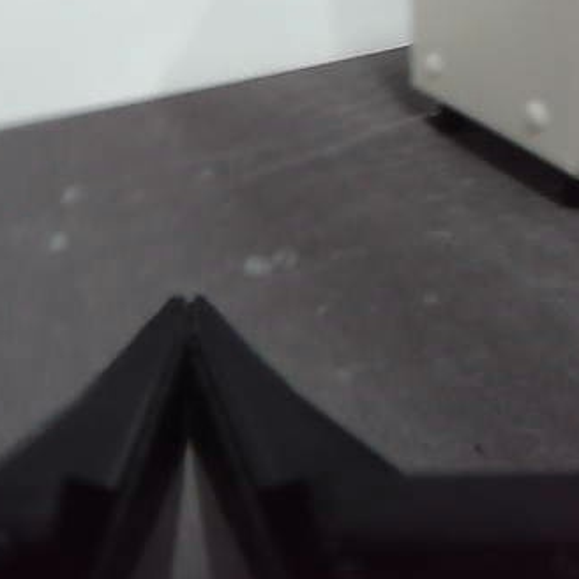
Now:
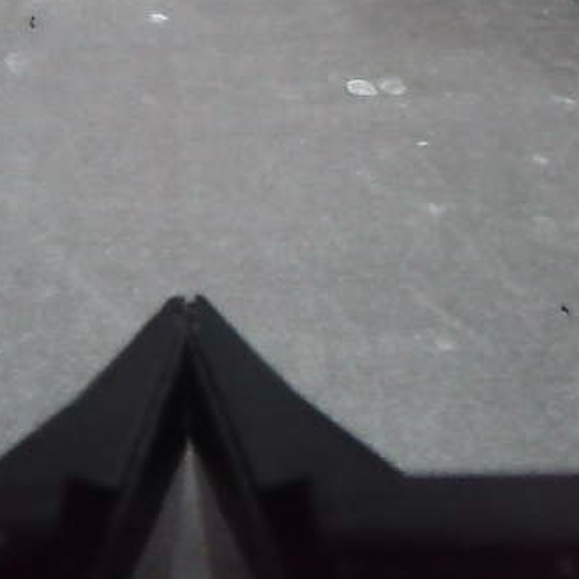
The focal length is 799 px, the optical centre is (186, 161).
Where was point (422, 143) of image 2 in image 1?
[322, 309]
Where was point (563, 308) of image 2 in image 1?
[477, 448]
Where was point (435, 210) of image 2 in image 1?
[344, 376]
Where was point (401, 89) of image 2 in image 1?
[294, 259]
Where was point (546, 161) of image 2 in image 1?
[435, 300]
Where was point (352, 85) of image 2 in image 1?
[249, 266]
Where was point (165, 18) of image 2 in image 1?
[65, 241]
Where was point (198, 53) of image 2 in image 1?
[101, 270]
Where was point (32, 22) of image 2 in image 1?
out of view
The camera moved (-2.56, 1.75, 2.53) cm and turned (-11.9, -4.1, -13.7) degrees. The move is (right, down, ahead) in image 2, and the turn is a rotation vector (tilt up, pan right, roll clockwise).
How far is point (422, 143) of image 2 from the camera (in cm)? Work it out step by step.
Same point in image 1: (322, 309)
Lens distortion: small
With the camera's turn undone = (322, 309) rotated by (11.9, 4.1, 13.7) degrees = (359, 178)
Shift in x = 359 - 422 = -63 px
Pixels from centre = 359 - 186 = 173 px
Depth = (focal length * move right - pixels from centre * move ahead) / shift = (799 * (-2.56) - 173 * 2.53) / (-63) = (-2045.44 - 437.69) / (-63) = -2483.13 / (-63) = 39.4 cm
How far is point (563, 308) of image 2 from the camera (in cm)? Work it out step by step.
Same point in image 1: (477, 448)
Lens distortion: small
With the camera's turn undone = (477, 448) rotated by (11.9, 4.1, 13.7) degrees = (468, 342)
Shift in x = 468 - 563 = -95 px
Pixels from centre = 468 - 186 = 282 px
Depth = (focal length * move right - pixels from centre * move ahead) / shift = (799 * (-2.56) - 282 * 2.53) / (-95) = (-2045.44 - 713.46) / (-95) = -2758.9 / (-95) = 29.0 cm
